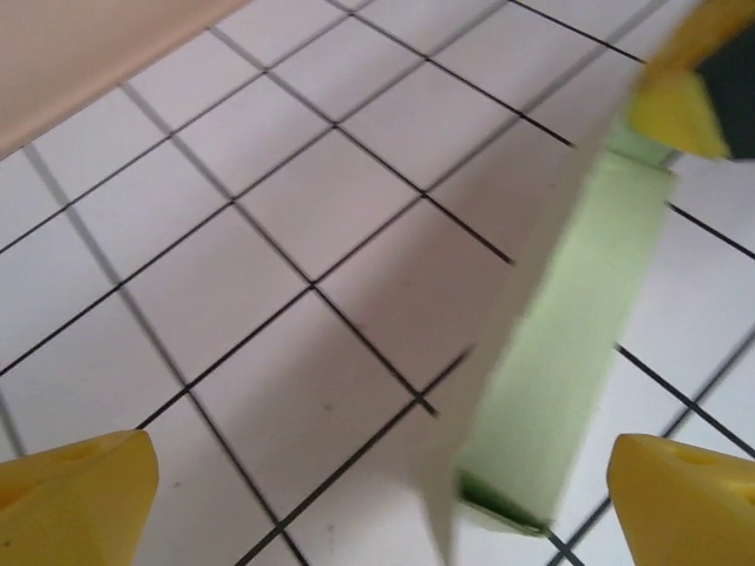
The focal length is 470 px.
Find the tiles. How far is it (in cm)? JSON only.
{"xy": [295, 201], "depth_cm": 33.9}
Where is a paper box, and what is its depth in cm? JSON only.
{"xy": [566, 354], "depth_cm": 16.2}
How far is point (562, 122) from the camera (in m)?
0.337
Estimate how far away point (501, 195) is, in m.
0.316
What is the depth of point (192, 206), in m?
0.350
